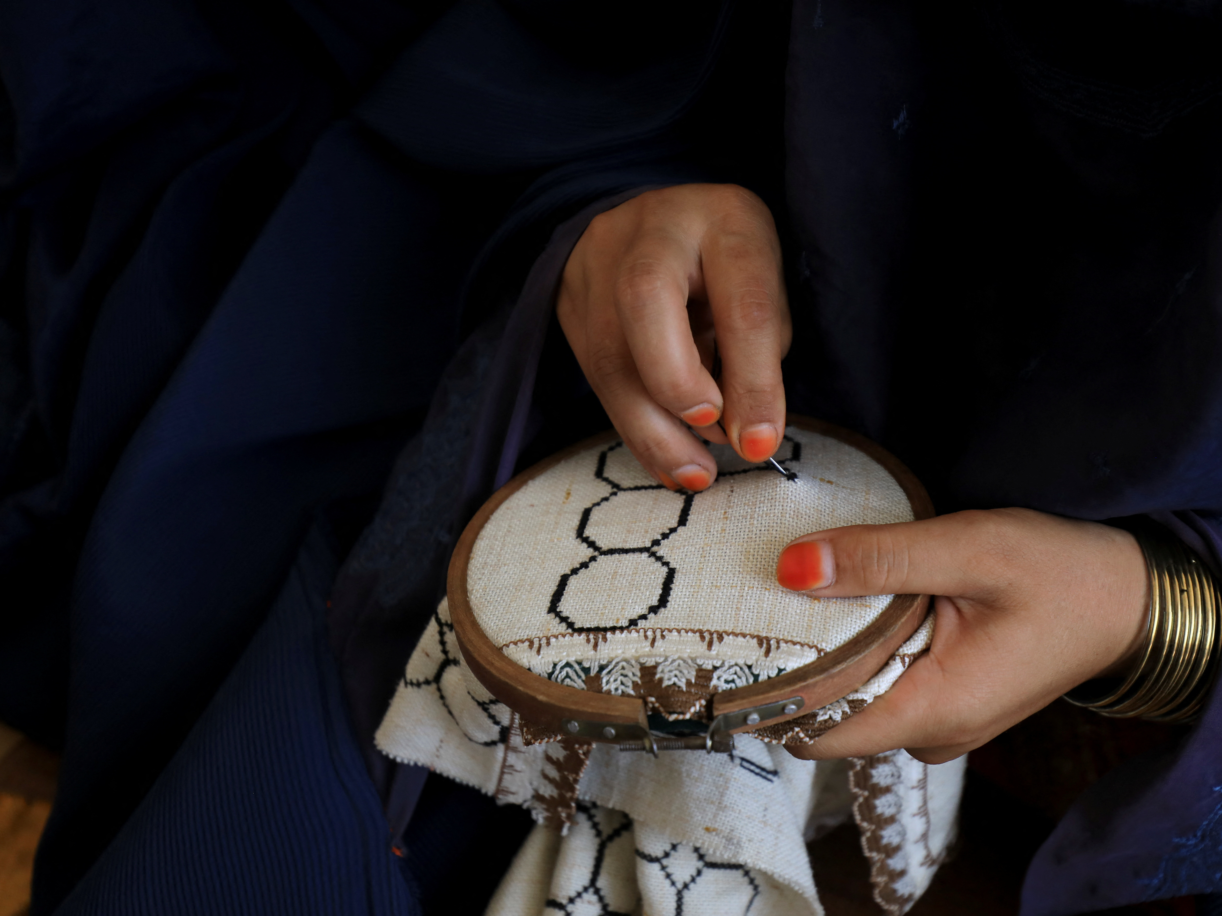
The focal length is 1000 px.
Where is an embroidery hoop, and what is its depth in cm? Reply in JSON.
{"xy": [724, 706], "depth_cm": 33.0}
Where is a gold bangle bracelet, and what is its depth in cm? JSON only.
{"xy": [1167, 639], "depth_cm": 38.5}
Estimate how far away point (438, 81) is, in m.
0.565
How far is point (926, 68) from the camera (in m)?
0.396
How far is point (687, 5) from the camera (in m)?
0.536
